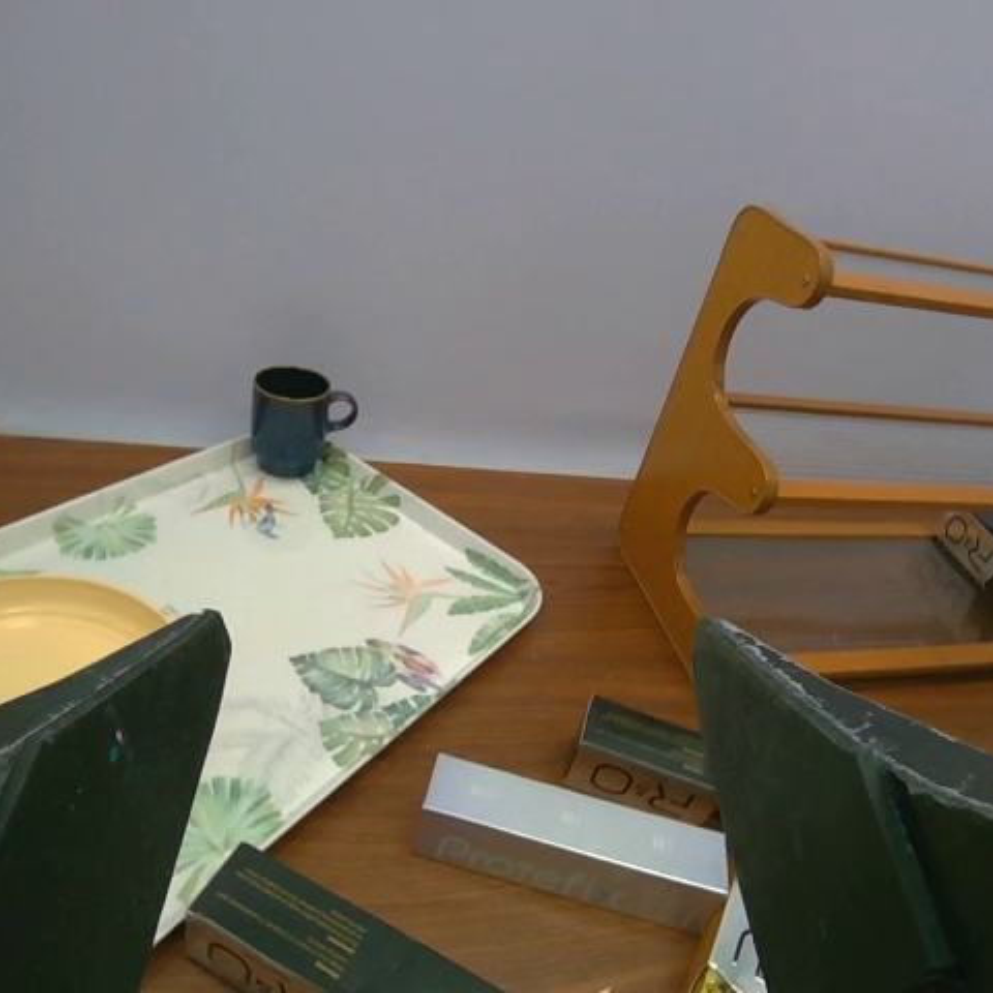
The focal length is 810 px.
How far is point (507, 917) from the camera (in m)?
0.431
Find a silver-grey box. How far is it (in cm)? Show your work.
Pixel: (503, 826)
Edge pixels: (424, 802), (726, 888)
Span in the image = sqrt((726 - 424)**2 + (888 - 802)**2) = 314 px
Real span ~ 16.6 cm
Depth = focal length * real span / span in the image = 810 * 16.6 / 314 = 42.8 cm
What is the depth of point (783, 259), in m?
0.516
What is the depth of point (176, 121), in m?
0.590
